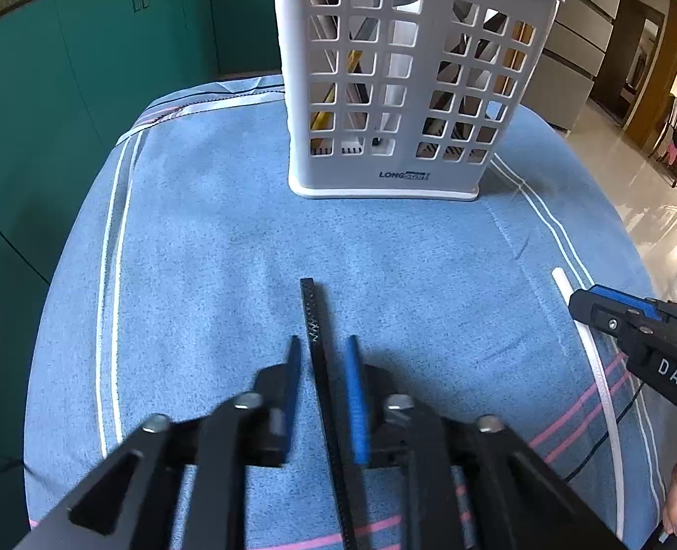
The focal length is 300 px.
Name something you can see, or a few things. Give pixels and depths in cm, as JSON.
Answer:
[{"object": "tabletop", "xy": [224, 231], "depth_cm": 16.6}, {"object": "black patterned chopstick", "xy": [315, 329], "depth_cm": 14.0}, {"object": "white perforated utensil caddy", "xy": [400, 104], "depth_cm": 13.4}]

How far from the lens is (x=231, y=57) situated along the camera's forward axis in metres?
1.242

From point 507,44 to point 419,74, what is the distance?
5.1 cm

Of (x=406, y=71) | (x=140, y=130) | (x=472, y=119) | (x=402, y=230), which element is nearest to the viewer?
(x=406, y=71)

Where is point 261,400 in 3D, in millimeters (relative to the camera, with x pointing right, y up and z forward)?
(-21, -36, 78)

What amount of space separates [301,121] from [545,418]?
0.670 feet

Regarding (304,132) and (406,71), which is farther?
(304,132)

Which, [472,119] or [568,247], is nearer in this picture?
[472,119]

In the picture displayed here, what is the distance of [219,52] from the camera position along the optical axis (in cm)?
120.1

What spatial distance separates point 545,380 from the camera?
13.1cm

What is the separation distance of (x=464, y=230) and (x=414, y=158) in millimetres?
56

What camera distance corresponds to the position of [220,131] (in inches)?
8.58

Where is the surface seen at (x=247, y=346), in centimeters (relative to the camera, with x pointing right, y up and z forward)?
(-4.2, -3.4, 13.3)

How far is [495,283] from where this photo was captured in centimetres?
16.3

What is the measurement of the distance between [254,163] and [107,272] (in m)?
0.126

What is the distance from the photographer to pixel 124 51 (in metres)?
0.490

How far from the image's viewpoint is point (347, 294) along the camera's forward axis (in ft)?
0.499

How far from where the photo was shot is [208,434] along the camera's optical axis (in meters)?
0.062
